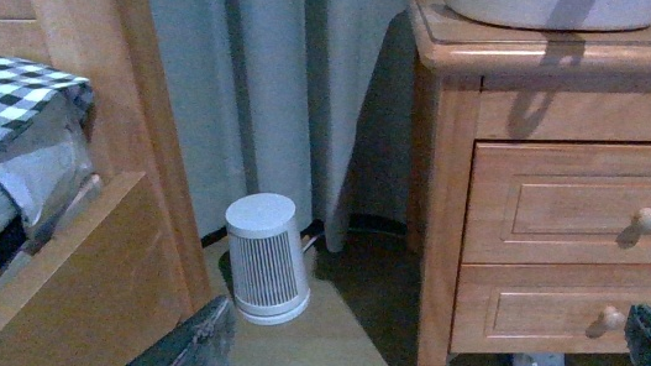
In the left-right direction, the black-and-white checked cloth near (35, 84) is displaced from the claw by 26 cm left.
